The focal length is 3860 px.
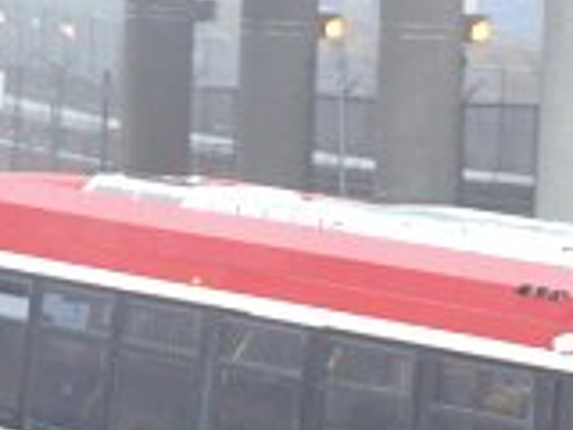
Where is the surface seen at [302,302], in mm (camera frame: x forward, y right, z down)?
(30511, 126, 691)

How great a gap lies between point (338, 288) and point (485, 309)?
1550mm

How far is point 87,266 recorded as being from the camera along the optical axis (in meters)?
32.7

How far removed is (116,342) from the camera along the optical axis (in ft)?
106

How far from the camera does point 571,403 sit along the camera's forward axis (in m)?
28.6

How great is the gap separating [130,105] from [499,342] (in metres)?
38.6

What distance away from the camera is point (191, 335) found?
31.6 metres

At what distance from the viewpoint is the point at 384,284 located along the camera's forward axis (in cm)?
2975

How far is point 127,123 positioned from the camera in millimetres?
67589

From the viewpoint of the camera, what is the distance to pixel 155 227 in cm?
3183

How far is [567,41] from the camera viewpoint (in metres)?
62.2

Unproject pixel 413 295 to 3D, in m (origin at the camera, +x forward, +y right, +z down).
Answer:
(29.58, 0.96, 0.61)

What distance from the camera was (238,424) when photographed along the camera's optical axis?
1228 inches

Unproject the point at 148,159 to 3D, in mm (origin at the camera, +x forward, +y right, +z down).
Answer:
(67298, -2394, -968)
